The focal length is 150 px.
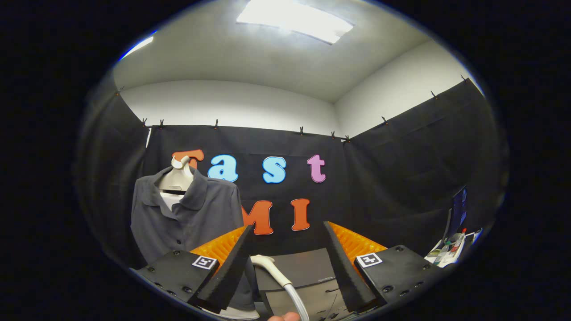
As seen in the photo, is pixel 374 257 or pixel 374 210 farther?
pixel 374 210

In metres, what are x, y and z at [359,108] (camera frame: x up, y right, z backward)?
(1.090, 1.139, -2.018)

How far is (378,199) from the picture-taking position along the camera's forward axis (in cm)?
119.8

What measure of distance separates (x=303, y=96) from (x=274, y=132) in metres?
1.657

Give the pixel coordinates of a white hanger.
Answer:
[177, 176]

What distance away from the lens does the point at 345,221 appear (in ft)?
4.498

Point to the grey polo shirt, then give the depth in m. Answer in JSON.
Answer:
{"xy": [187, 220], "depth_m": 0.342}

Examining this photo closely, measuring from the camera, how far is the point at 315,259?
0.553 m

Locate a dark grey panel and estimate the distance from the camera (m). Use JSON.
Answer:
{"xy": [299, 269], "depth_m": 0.460}

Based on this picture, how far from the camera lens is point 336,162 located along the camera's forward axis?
5.090ft

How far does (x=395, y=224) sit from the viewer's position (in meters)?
0.970

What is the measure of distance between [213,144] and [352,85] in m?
2.473

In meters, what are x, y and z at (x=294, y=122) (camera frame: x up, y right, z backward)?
(0.790, 0.067, -2.197)

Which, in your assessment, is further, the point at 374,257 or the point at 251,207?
the point at 251,207

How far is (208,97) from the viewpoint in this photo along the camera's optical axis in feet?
5.813

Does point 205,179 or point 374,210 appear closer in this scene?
point 205,179

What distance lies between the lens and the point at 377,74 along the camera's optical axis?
1550mm

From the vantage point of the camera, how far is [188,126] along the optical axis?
3.587 feet

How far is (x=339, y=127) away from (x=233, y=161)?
2.075 metres

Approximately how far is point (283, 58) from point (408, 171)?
2.281 meters
